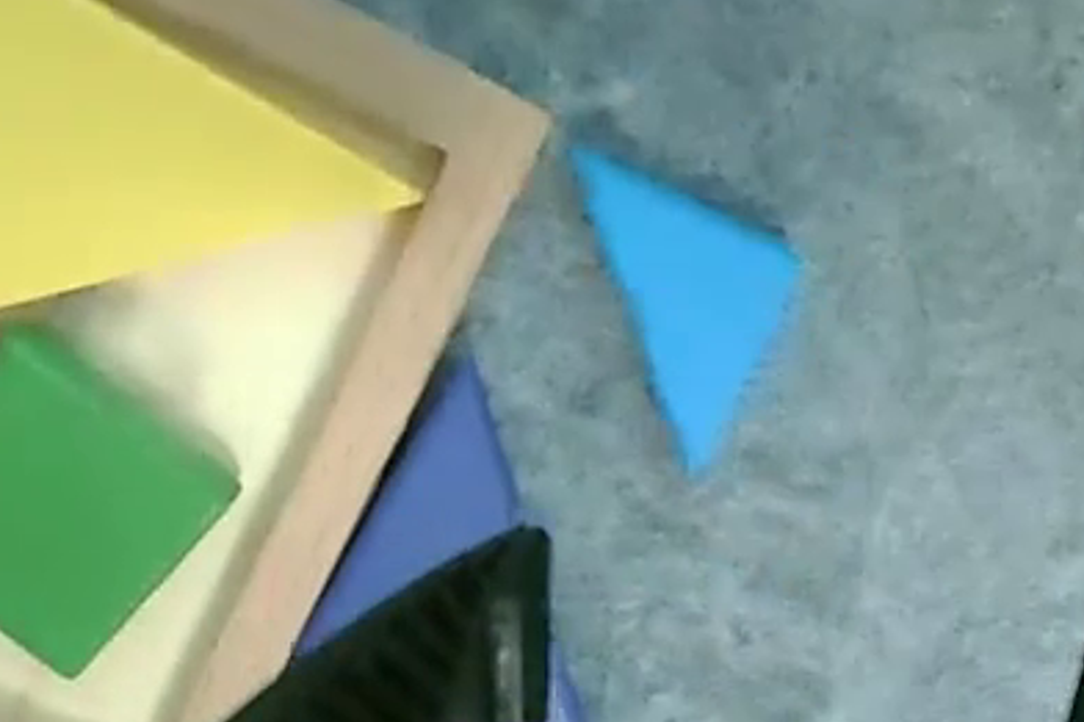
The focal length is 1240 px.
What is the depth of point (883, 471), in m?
0.176
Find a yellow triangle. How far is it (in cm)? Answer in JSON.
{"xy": [26, 145], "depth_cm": 15.3}
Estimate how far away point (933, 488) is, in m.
0.177
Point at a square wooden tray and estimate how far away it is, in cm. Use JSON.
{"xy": [297, 344], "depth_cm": 16.7}
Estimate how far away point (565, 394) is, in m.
0.172
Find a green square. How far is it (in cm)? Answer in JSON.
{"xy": [42, 499], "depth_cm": 16.1}
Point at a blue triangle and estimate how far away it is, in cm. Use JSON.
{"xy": [706, 278], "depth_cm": 16.1}
